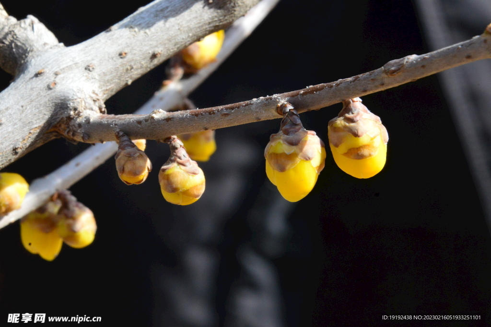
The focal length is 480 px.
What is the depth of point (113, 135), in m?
0.100
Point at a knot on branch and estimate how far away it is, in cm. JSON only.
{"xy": [396, 65], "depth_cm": 7.4}
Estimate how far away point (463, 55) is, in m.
0.070
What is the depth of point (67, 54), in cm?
11.3
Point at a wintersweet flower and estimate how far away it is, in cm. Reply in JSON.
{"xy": [358, 140], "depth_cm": 8.4}
